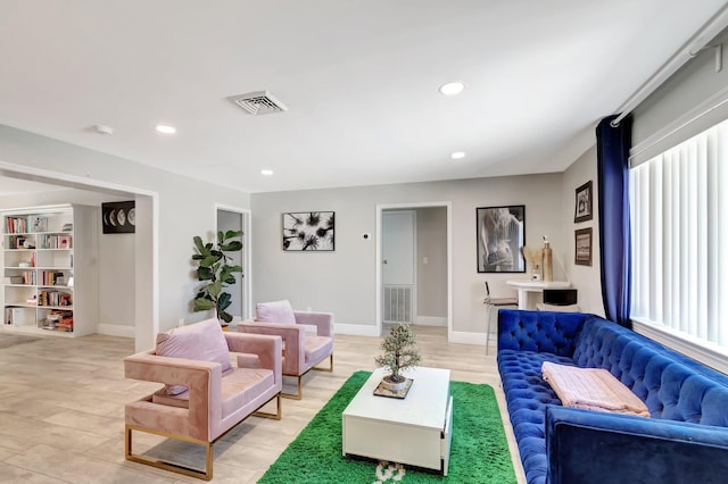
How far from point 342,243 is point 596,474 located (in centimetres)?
453

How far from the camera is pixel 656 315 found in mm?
2322

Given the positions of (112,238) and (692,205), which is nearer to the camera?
(692,205)

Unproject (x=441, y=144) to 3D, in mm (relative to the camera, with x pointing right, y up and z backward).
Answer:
(778, 971, -3271)

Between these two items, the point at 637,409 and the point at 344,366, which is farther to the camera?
the point at 344,366

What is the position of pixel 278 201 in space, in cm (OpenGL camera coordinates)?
(-152, 72, -582)

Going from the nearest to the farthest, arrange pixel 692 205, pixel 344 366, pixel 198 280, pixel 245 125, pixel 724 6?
pixel 724 6 → pixel 692 205 → pixel 245 125 → pixel 344 366 → pixel 198 280

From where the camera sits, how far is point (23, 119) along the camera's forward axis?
2639 millimetres

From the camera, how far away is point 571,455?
1.16 m

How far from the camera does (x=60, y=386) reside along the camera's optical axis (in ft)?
10.8

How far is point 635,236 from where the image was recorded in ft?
8.34

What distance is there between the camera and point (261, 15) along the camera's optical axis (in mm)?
1455

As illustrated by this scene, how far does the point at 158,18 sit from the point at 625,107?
2.93 m

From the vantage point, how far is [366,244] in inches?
209

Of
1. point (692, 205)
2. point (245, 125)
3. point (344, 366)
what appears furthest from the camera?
point (344, 366)

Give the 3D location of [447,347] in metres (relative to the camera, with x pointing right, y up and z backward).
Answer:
(1.18, -1.49, -4.64)

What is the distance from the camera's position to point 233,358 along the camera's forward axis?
4105mm

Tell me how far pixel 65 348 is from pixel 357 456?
4.92 m

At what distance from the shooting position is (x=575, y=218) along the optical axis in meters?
3.87

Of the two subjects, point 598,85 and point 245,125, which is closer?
point 598,85

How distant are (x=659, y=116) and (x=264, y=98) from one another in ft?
8.67

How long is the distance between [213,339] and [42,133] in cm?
250

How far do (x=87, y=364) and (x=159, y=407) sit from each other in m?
2.87
